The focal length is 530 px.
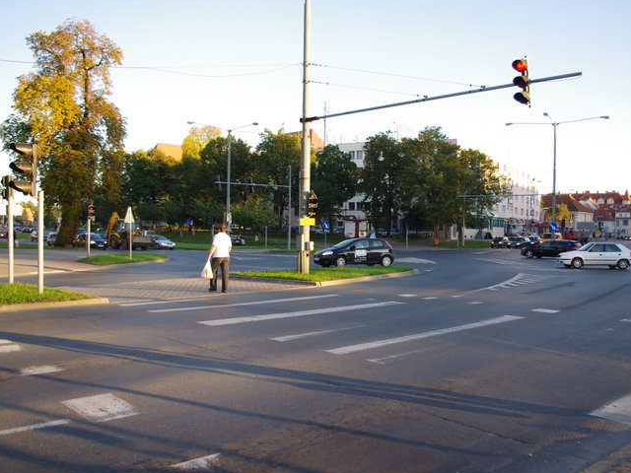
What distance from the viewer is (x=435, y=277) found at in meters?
21.4

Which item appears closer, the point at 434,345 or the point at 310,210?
the point at 434,345

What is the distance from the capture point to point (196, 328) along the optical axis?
30.4 ft

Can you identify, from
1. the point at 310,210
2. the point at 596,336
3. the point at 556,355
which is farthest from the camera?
the point at 310,210

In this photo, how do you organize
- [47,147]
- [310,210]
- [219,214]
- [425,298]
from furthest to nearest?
1. [219,214]
2. [47,147]
3. [310,210]
4. [425,298]

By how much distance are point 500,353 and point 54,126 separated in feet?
131

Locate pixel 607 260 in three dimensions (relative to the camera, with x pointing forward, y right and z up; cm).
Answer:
(2849, 1598, -132)

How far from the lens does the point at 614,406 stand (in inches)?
210

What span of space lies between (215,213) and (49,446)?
64.7 meters

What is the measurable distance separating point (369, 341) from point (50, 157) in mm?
40118

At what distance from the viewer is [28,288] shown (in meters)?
13.2

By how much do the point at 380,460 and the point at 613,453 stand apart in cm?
186

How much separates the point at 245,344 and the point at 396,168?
215ft

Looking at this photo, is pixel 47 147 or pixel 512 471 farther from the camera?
pixel 47 147

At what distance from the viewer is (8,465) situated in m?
3.85

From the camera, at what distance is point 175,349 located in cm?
761

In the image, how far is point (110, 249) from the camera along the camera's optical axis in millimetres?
47870

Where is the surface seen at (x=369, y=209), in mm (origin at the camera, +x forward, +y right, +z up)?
(74616, 7571, 3791)

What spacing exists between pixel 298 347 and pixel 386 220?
67.2 metres

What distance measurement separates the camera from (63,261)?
2912 centimetres

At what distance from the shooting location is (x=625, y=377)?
21.0ft

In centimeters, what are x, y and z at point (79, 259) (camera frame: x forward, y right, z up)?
(3026, -1311, -130)

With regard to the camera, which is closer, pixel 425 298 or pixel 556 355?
pixel 556 355
